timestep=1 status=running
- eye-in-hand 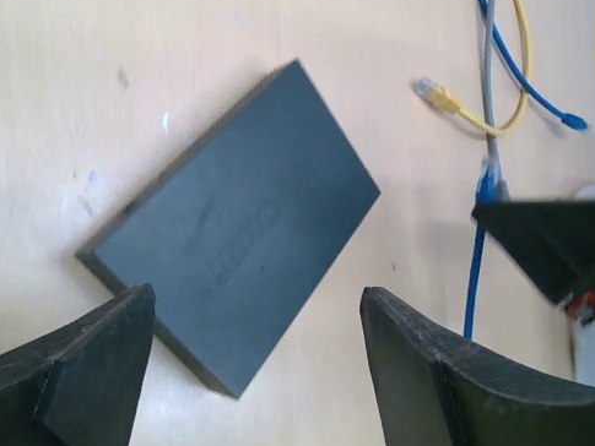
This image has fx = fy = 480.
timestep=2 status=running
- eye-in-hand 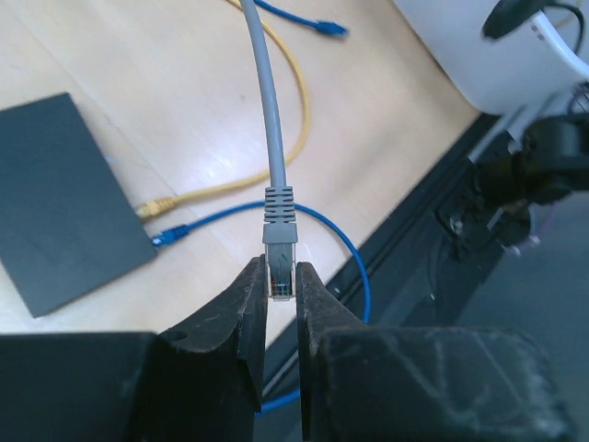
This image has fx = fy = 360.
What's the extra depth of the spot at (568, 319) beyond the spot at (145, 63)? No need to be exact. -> 0.17 meters.
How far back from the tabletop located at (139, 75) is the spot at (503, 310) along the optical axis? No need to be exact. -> 0.13 meters.
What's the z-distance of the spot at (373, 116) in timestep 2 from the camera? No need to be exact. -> 0.45 meters.
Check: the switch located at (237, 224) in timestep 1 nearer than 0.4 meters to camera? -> Yes.
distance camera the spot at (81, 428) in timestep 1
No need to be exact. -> 0.09 meters.
